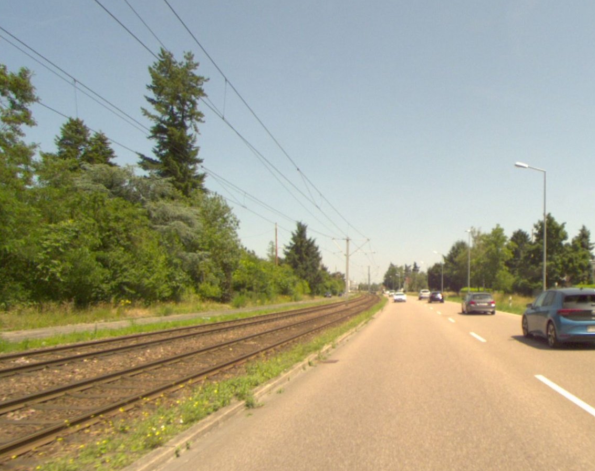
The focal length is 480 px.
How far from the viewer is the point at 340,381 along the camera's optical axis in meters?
8.96

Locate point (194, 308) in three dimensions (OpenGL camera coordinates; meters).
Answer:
(-7.35, -5.79, -38.82)

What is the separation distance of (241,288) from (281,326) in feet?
109

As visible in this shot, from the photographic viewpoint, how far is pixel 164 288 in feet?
115

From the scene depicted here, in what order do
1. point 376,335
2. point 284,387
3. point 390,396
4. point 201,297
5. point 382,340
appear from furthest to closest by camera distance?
point 201,297 → point 376,335 → point 382,340 → point 284,387 → point 390,396

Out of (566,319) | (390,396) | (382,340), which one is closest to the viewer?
(390,396)

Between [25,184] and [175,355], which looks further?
[25,184]

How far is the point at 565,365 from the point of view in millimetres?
8798

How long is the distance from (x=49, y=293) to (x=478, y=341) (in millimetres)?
22161

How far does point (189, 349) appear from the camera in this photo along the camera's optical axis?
1446cm

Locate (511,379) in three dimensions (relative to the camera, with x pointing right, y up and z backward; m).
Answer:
(3.89, -2.60, -7.86)

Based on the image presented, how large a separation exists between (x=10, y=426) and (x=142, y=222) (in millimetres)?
27201

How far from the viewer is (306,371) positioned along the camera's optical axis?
32.7 ft

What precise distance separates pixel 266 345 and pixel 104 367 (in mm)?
5210

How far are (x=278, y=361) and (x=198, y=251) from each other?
34096 mm

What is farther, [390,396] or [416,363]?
[416,363]

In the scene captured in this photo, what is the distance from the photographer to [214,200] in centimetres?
4874

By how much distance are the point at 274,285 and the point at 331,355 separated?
159 ft

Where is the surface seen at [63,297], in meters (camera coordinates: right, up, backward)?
(-11.99, -3.55, -29.04)

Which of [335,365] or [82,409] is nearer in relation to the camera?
[82,409]

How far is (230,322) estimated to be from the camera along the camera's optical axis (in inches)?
958

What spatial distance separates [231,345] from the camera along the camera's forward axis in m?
14.5

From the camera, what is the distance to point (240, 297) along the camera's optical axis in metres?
48.1
